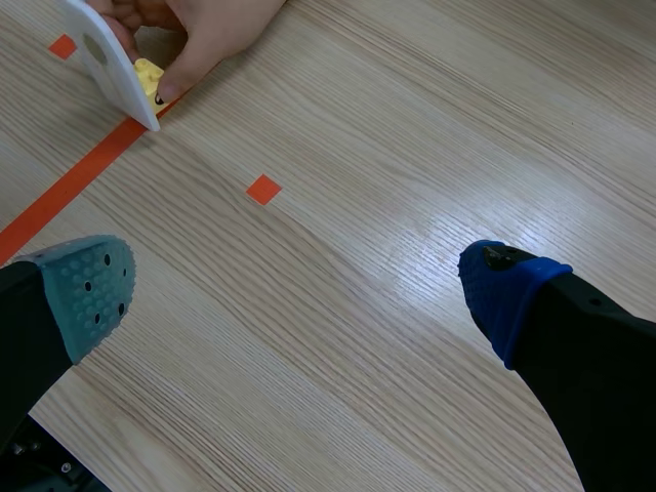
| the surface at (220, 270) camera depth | 0.28 m |
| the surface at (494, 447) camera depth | 0.26 m |
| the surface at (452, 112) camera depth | 0.34 m |
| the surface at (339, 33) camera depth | 0.36 m |
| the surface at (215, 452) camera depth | 0.25 m |
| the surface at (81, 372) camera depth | 0.26 m |
